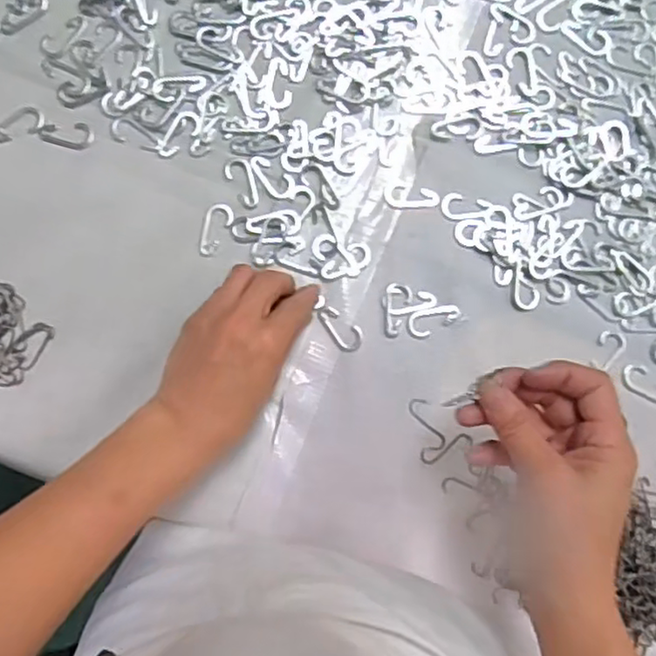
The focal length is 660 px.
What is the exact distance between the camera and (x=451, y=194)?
46.0 centimetres

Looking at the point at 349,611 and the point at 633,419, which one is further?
the point at 633,419

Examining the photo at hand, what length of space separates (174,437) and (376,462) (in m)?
0.143

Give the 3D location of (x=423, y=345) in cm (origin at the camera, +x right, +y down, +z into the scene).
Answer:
(6.6, 1.2, 45.1)

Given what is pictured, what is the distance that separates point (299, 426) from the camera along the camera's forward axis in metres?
0.440

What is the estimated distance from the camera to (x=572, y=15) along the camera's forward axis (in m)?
0.470

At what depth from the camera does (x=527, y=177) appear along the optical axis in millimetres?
460

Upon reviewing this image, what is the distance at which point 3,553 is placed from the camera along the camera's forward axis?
0.312 m

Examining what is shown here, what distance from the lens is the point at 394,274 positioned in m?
0.453

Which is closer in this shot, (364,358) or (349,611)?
(349,611)

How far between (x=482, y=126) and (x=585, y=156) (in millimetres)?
74

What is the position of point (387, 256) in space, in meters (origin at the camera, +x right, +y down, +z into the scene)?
(0.041, -0.049, 0.453)

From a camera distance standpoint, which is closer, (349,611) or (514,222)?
(349,611)

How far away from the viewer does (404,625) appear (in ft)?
1.148

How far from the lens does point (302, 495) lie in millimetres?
431

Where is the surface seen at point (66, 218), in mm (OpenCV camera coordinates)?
(-177, -74, 445)

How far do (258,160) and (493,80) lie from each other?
0.578 ft

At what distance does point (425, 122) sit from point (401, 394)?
7.54 inches

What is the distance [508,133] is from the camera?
0.461 meters

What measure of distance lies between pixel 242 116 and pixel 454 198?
16.0 cm

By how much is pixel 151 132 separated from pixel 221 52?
75 millimetres
